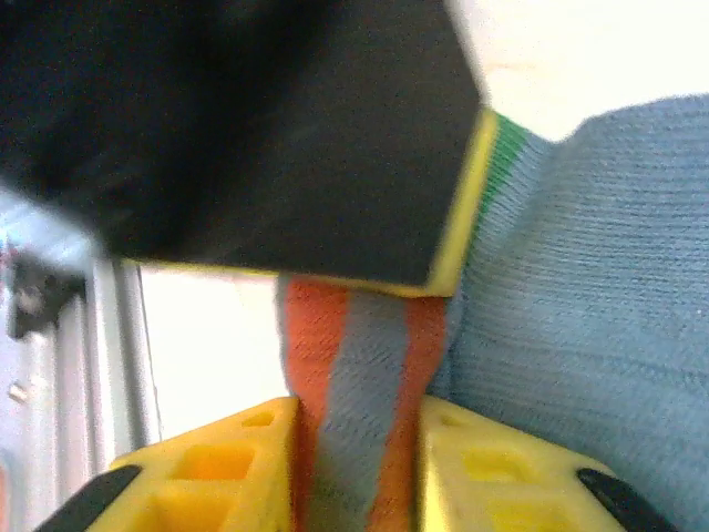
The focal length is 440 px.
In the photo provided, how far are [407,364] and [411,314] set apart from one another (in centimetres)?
1.0

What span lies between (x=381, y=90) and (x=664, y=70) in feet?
0.23

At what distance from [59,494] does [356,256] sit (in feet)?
0.72

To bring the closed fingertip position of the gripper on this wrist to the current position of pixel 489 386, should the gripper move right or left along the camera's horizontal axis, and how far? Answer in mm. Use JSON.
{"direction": "right", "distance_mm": 29}

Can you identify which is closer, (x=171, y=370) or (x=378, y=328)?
(x=378, y=328)

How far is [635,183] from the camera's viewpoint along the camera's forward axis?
0.290 feet

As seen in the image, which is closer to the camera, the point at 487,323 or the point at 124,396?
the point at 487,323

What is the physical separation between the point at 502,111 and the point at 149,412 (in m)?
0.16

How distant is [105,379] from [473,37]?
0.20 metres

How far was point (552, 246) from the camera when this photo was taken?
9.5 centimetres

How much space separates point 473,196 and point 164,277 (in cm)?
14.9

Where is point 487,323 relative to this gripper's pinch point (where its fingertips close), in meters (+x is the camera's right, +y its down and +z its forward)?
(0.030, -0.021, 0.006)

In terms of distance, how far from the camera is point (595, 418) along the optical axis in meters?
0.08

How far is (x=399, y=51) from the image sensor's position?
0.203ft

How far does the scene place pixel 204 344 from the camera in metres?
0.16

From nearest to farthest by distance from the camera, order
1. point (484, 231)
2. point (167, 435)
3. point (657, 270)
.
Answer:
point (657, 270)
point (484, 231)
point (167, 435)

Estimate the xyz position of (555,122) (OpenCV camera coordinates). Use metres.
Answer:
(0.047, -0.034, 0.101)

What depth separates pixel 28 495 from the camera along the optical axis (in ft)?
0.69

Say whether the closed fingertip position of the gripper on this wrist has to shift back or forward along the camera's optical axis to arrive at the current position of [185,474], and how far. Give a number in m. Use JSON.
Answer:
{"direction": "back", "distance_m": 0.026}

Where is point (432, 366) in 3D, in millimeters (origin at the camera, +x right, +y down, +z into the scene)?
(16, 21, 89)

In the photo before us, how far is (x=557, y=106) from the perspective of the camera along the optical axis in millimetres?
101

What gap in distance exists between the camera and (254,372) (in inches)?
5.54

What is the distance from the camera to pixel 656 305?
0.08 metres

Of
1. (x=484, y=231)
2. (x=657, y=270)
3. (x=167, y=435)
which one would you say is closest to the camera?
(x=657, y=270)

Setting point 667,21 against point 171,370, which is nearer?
point 667,21

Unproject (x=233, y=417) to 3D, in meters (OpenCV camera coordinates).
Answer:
(-0.022, 0.028, 0.080)

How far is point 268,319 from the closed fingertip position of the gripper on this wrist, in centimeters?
5.9
